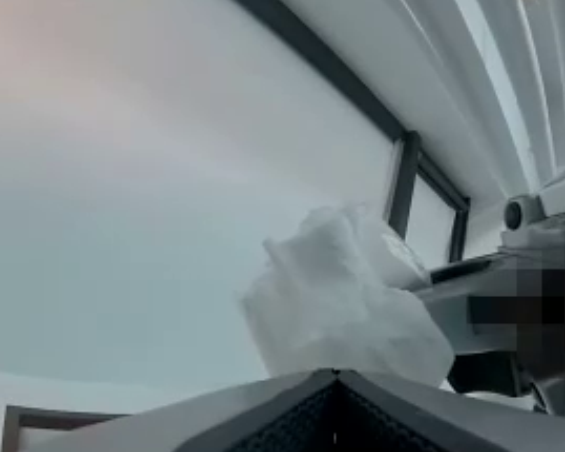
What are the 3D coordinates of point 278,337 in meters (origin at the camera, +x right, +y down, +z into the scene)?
(-0.002, 0.045, 0.124)

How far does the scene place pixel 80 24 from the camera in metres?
0.615

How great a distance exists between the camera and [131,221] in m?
0.739

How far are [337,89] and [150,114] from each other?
733 mm

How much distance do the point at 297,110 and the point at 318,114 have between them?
0.103 metres

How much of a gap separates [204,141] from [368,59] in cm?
67.6

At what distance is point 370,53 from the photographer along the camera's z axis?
1.016 m

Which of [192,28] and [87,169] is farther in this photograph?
[192,28]

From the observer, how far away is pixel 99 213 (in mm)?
694

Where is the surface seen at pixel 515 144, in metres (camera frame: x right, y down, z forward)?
(1.391, -0.497, 1.565)

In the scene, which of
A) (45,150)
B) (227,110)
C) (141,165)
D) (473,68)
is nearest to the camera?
(45,150)

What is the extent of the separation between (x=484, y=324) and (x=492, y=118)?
70.12 inches

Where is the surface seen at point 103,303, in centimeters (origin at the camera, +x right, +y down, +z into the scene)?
(-42.0, 18.1, 70.4)

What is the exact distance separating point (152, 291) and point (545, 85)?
11.414ft

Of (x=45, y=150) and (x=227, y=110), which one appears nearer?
(x=45, y=150)

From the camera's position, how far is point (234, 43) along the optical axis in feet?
2.875

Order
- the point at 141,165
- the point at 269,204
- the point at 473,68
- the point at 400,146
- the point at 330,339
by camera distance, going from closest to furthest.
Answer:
the point at 330,339 < the point at 141,165 < the point at 269,204 < the point at 473,68 < the point at 400,146

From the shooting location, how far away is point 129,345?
2.429 feet

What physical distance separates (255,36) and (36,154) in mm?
700

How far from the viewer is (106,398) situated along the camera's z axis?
2.302 feet

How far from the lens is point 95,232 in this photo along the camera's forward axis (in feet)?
2.262

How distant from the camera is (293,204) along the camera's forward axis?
105.8 cm

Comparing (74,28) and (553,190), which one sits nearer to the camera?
(553,190)
